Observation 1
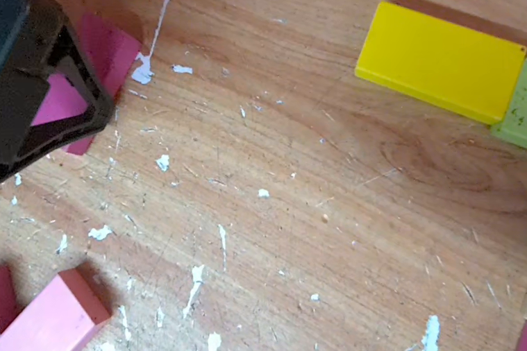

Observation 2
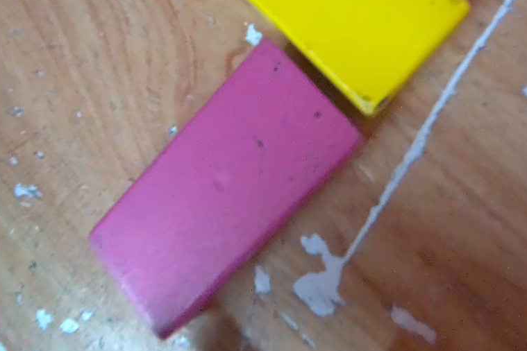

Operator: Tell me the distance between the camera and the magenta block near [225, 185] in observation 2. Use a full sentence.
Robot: The magenta block near [225, 185] in observation 2 appears at a camera distance of 4.0 inches.
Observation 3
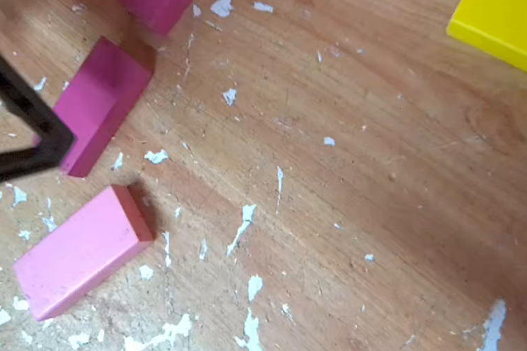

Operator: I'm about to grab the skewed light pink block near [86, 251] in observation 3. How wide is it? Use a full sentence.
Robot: A gripper closing on the skewed light pink block near [86, 251] in observation 3 needs an opening of about 1.2 inches.
